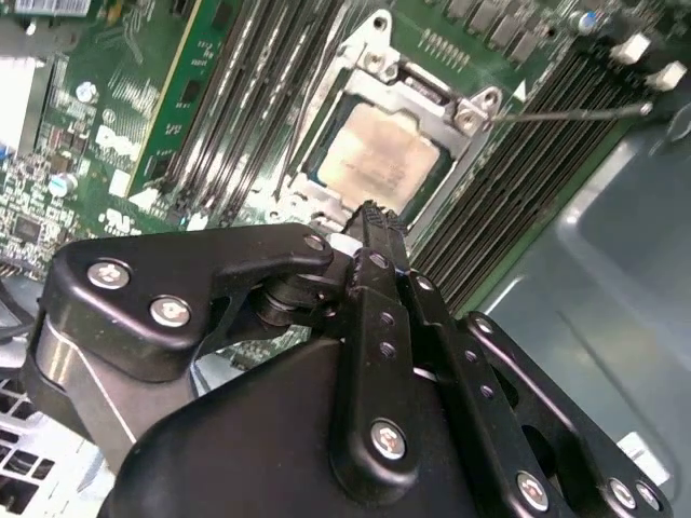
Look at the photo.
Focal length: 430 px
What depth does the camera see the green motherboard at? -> I'd say 15.4 cm.
